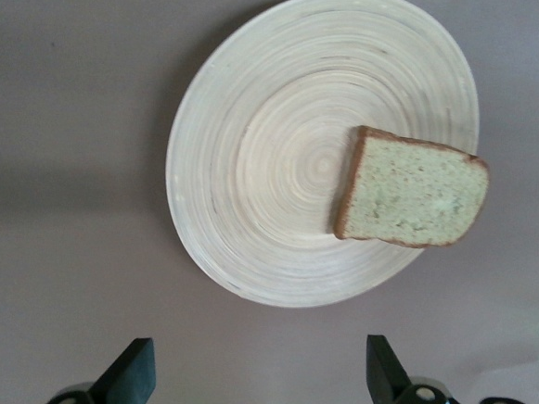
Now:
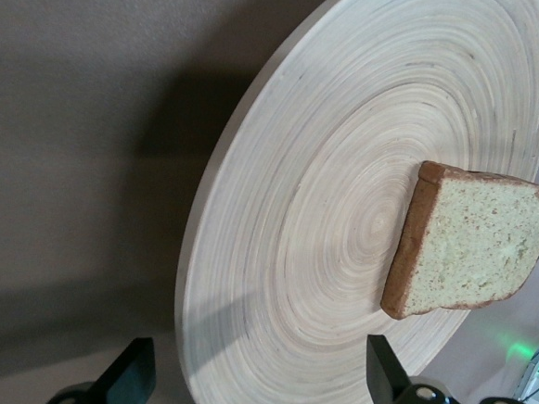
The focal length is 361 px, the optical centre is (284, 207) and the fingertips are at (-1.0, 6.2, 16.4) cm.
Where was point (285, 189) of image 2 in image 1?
[236, 128]
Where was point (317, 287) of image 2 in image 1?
[273, 200]
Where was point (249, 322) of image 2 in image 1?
[216, 203]
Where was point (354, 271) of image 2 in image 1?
[305, 197]
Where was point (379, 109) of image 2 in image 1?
[308, 86]
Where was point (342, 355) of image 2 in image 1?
[296, 255]
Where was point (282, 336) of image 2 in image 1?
[244, 223]
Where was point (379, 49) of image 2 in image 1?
[292, 49]
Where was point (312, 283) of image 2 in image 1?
[268, 195]
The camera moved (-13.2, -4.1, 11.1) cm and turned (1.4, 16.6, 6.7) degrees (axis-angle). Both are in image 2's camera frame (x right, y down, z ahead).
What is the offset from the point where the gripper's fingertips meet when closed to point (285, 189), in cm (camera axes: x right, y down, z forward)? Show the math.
Same point in image 1: (236, 128)
Lens distortion: small
Without the rotation = (236, 128) rotated by (-1.4, -16.6, -6.7) degrees = (113, 144)
Parallax in x = 113 - 285 = -172 px
Pixels from centre = 113 - 284 = -171 px
Depth = (focal length * move right - pixels from centre * move ahead) / parallax = (361 * (-13.2) - (-171) * 11.1) / (-172) = (-4765.2 - (-1898.1)) / (-172) = -2867.1 / (-172) = 16.7 cm
Right of the camera = (x - centre x) * depth / focal length = (285 - 284) * 16.7 / 361 = 0.0 cm
Down from the camera = (y - centre y) * depth / focal length = (189 - 207) * 16.7 / 361 = -0.8 cm
Offset = (right, down, depth) - fingertips = (0.0, -0.8, 16.7) - (-1.0, 6.2, 16.4) = (1.0, -7.0, 0.3) cm
If I closed now, would that point be between the fingertips? no
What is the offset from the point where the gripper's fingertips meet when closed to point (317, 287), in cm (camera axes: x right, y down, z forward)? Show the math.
Same point in image 1: (273, 200)
Lens distortion: small
Without the rotation = (273, 200) rotated by (-1.4, -16.6, -6.7) degrees = (164, 216)
Parallax in x = 164 - 317 = -153 px
Pixels from centre = 164 - 284 = -120 px
Depth = (focal length * move right - pixels from centre * move ahead) / parallax = (361 * (-13.2) - (-120) * 11.1) / (-153) = (-4765.2 - (-1332)) / (-153) = -3433.2 / (-153) = 22.4 cm
Right of the camera = (x - centre x) * depth / focal length = (317 - 284) * 22.4 / 361 = 2.0 cm
Down from the camera = (y - centre y) * depth / focal length = (287 - 207) * 22.4 / 361 = 5.0 cm
Offset = (right, down, depth) - fingertips = (2.0, 5.0, 22.4) - (-1.0, 6.2, 16.4) = (3.0, -1.2, 6.0) cm
If I closed now, would that point be between the fingertips? no
